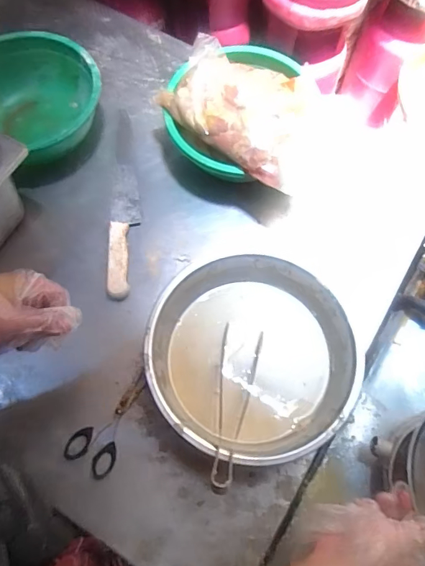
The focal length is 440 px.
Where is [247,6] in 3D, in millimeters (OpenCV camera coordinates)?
(119, -938, 1481)

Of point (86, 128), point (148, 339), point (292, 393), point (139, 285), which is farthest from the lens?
point (86, 128)

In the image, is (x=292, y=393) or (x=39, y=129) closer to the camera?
(x=292, y=393)

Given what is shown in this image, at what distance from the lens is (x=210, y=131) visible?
0.675 m

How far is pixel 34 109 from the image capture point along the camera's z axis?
33.53 inches

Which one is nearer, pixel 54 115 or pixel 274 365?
pixel 274 365

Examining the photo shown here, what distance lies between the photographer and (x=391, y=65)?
1626 mm

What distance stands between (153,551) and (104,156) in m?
0.634

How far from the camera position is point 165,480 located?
0.606 meters

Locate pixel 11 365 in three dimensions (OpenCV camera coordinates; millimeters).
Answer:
(-303, 124, 660)

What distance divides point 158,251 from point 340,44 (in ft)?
3.420

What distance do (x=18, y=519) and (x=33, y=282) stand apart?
0.772 feet

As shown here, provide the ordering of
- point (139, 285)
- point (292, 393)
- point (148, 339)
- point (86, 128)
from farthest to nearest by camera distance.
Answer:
1. point (86, 128)
2. point (139, 285)
3. point (292, 393)
4. point (148, 339)

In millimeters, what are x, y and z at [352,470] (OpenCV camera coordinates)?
(195, 260, 608)

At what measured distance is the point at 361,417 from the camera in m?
0.635

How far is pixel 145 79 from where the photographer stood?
88.3 centimetres

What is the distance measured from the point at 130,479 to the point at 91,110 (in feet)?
2.219

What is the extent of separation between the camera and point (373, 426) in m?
0.630

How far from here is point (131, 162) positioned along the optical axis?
2.628ft

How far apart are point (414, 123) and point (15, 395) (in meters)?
1.418

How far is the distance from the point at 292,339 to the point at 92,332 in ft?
1.016

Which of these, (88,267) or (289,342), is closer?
(289,342)

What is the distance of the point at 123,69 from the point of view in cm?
90.5
